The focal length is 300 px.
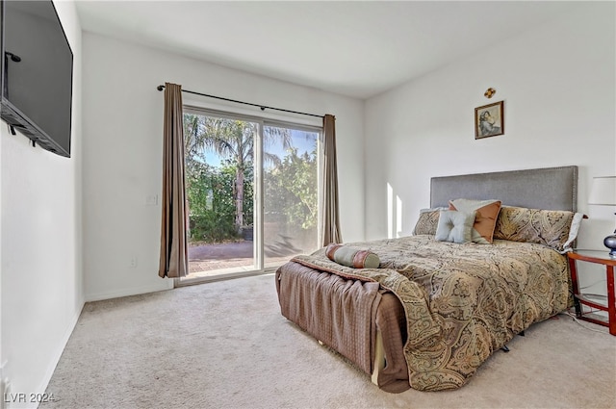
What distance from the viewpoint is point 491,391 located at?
5.01 feet

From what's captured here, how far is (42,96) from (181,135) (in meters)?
2.03

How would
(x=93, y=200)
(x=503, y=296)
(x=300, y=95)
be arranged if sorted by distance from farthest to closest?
(x=300, y=95)
(x=93, y=200)
(x=503, y=296)

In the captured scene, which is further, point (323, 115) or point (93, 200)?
point (323, 115)

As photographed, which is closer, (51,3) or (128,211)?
(51,3)

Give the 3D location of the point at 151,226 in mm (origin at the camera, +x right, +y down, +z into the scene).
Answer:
(-1743, 247, 3361)

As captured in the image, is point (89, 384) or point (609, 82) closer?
point (89, 384)

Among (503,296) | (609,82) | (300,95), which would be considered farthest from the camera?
(300,95)

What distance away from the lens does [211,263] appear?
12.4 feet

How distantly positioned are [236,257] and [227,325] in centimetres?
160

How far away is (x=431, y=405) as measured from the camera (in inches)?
56.4

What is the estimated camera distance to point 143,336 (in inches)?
87.9

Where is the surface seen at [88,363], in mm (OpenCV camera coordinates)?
(-1353, 977, 1855)

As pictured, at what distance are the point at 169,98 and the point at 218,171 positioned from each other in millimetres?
974

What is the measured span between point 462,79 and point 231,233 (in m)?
3.40

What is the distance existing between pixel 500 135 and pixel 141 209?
13.1 ft

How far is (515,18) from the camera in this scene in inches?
111

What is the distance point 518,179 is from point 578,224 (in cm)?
69

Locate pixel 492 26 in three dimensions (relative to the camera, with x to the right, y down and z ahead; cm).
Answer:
(179, -173, 293)

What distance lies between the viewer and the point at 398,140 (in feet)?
14.8

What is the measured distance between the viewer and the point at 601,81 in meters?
2.57

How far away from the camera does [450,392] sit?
5.00ft

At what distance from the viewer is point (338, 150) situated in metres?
4.83
